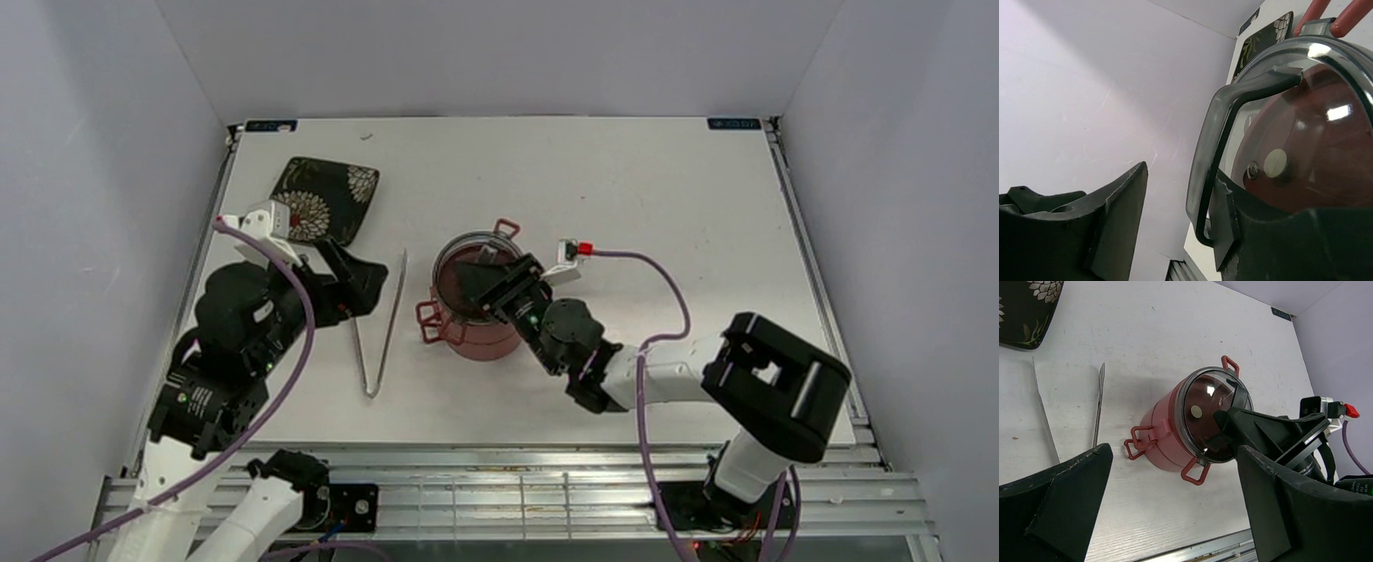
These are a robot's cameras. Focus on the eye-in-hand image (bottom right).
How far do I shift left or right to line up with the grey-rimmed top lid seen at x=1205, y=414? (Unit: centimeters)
That's 4.0 cm right.
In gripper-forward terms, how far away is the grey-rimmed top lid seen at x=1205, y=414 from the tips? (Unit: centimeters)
15.5 cm along the approach axis.
